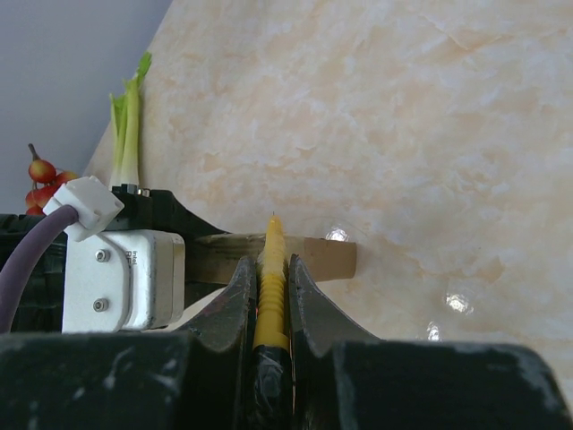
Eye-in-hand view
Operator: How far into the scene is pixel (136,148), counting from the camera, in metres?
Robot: 0.566
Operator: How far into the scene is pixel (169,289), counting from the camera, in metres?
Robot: 0.153
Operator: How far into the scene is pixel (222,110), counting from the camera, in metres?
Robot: 0.489
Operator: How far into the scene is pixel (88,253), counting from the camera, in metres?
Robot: 0.146
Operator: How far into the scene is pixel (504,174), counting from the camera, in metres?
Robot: 0.275
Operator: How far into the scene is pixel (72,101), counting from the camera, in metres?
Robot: 0.655
